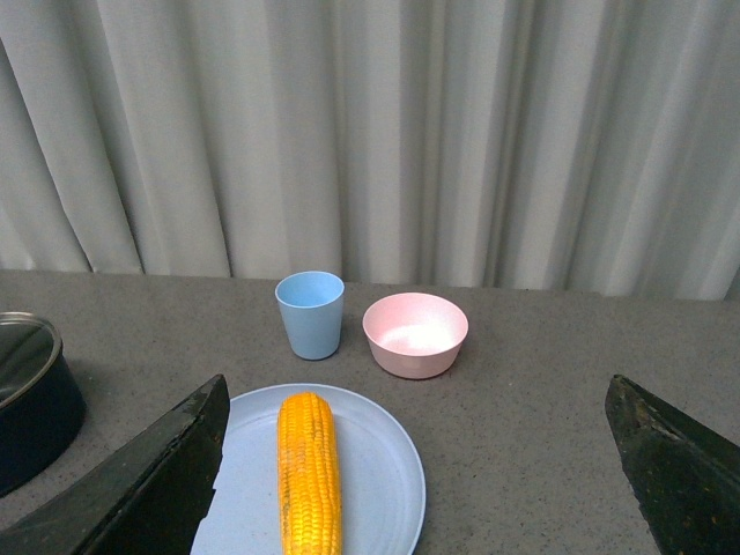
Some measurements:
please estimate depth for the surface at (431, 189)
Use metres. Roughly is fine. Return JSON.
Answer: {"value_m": 0.66}
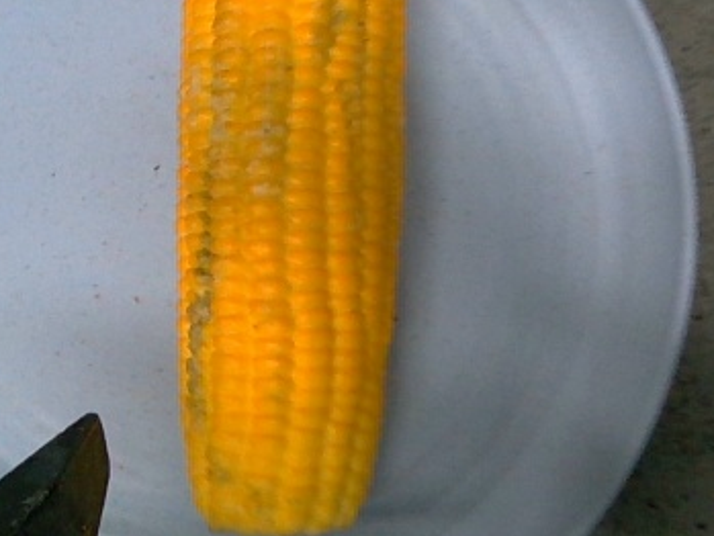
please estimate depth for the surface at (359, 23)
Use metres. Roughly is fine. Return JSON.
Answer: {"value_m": 0.16}
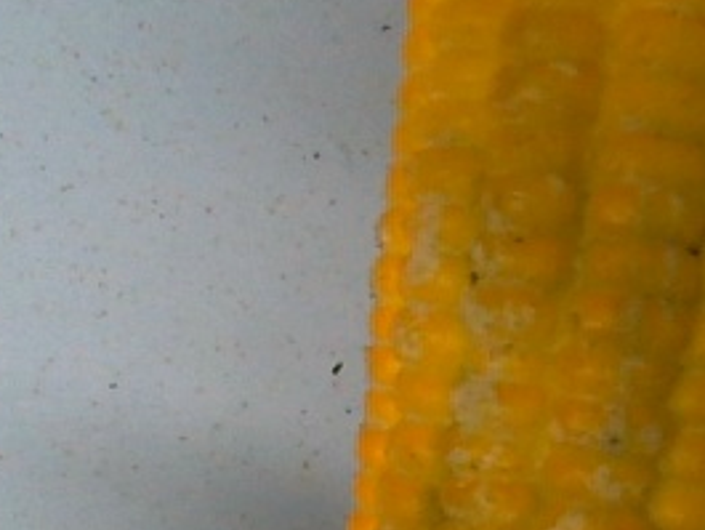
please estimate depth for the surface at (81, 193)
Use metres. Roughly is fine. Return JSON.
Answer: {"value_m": 0.12}
